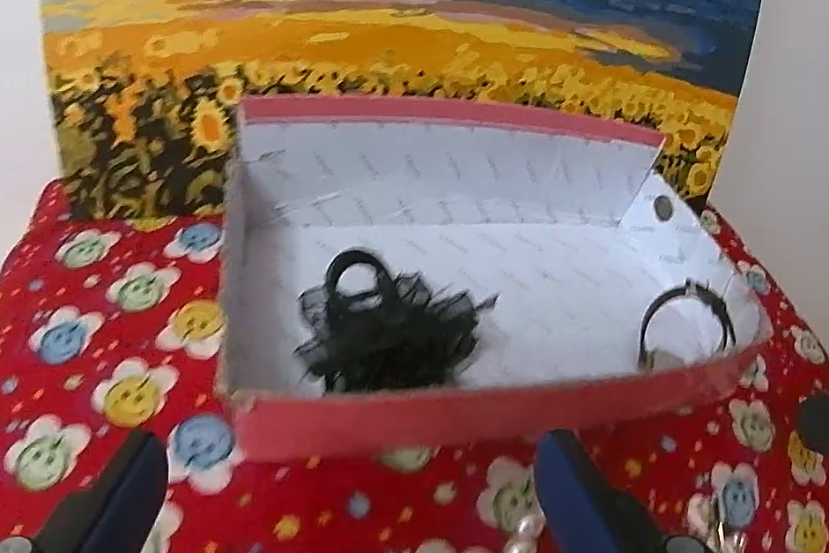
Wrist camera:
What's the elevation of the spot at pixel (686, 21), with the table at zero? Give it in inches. 6.2
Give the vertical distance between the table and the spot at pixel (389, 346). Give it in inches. 1.4
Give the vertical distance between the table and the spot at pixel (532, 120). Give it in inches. 3.1
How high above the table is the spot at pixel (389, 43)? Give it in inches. 4.3
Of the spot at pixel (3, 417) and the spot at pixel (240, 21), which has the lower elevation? spot at pixel (3, 417)
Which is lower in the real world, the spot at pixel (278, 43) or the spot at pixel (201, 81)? spot at pixel (201, 81)
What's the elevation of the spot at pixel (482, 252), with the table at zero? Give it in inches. 0.0
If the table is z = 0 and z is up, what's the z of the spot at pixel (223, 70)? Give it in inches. 3.6
